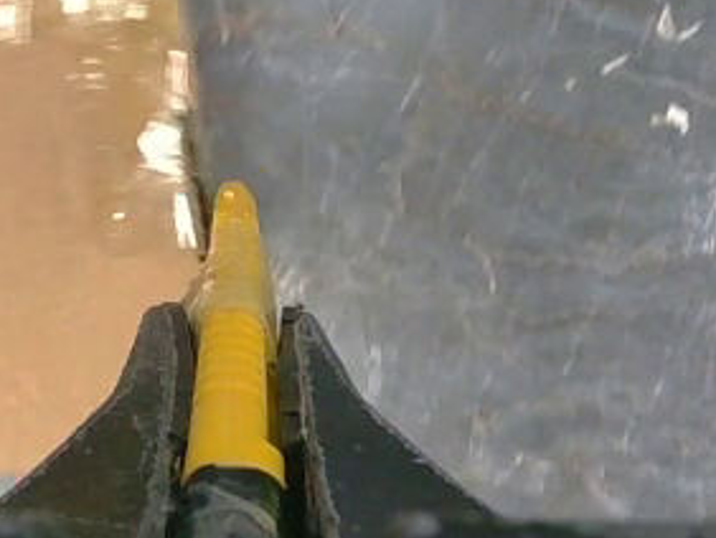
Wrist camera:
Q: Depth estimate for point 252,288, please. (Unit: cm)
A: 13.5 centimetres.
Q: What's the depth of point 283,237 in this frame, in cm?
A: 25.7 centimetres.
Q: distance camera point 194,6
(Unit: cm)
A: 24.1 centimetres.
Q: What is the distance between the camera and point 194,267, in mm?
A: 186 millimetres.
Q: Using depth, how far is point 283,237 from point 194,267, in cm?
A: 7.2 centimetres.
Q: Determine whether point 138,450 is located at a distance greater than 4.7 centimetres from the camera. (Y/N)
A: Y.
